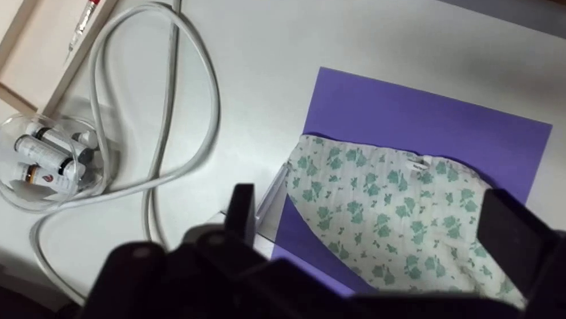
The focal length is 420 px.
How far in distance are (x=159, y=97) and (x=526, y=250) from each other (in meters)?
0.467

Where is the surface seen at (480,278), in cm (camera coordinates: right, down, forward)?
(21.0, 12.7, 44.4)

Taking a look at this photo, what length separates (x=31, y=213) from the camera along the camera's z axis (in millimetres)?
576

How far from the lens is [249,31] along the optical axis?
0.492 m

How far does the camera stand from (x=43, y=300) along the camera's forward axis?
597mm

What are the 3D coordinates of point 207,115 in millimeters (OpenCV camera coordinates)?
(-92, -54, 514)

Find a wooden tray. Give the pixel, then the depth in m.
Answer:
(21, 21), 0.531 m

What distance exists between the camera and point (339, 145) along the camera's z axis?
484 millimetres

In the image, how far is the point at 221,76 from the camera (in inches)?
19.87

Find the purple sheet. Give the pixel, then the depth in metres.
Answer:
[425, 112], 0.464 metres

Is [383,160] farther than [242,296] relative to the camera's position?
Yes

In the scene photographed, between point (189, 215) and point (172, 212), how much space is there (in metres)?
0.023

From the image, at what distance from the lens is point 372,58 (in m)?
0.469

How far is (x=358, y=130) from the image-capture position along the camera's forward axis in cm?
48.0

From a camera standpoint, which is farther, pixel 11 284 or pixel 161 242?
pixel 11 284

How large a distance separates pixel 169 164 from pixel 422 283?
0.332m

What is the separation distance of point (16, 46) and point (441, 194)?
0.556 m

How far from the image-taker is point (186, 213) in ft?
1.761

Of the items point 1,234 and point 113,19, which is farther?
point 1,234
